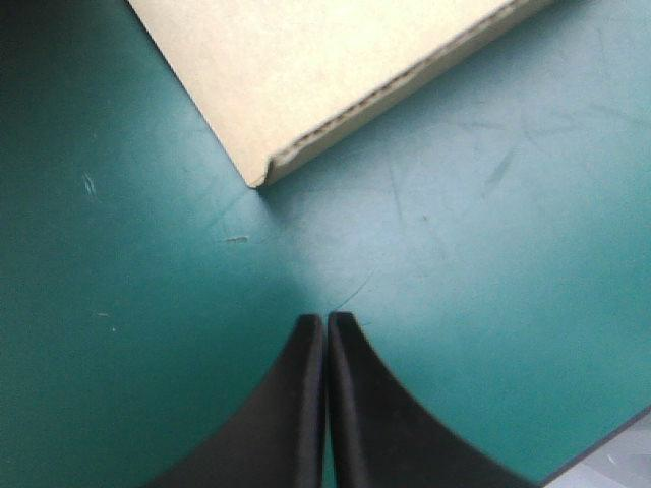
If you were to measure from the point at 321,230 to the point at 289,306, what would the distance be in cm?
2.8

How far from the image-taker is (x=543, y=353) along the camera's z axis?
0.183m

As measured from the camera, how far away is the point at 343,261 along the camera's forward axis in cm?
17.5

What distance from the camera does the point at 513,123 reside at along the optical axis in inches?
7.32

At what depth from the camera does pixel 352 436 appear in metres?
0.070

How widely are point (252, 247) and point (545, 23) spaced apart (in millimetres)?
136

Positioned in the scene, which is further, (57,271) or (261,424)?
(57,271)

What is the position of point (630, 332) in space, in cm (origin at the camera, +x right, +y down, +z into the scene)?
(11.3, 4.2, 18.7)

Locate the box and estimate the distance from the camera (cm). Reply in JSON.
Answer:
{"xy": [306, 82], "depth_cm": 17.7}

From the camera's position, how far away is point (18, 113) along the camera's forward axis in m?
0.164

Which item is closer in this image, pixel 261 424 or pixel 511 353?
pixel 261 424

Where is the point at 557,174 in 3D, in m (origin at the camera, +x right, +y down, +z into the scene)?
(0.087, -0.017, 0.187)

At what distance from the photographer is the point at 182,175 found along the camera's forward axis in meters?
0.170

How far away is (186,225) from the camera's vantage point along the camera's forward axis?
0.169m

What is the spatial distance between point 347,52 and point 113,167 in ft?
0.293

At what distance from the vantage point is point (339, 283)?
0.175 metres

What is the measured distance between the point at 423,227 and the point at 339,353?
93mm
